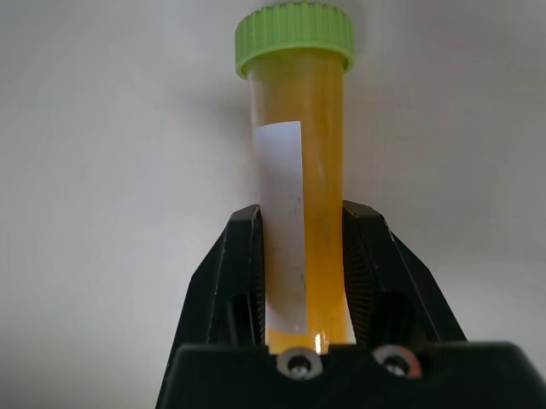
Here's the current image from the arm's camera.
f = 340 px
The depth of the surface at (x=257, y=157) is 3.5 in.
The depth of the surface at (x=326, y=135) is 3.3 in.
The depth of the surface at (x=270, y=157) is 3.4 in.
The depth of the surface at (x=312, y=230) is 3.4 in.
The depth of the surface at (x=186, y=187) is 5.2 in.
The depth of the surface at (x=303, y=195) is 3.3 in.
